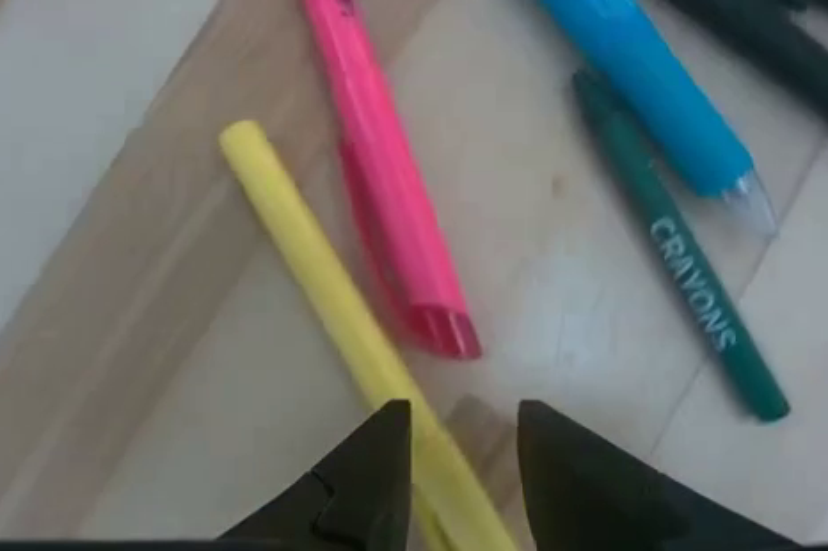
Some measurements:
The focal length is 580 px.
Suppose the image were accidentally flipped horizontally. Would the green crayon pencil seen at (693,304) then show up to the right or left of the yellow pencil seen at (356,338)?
Left.
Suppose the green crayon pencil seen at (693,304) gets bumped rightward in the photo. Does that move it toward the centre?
No.
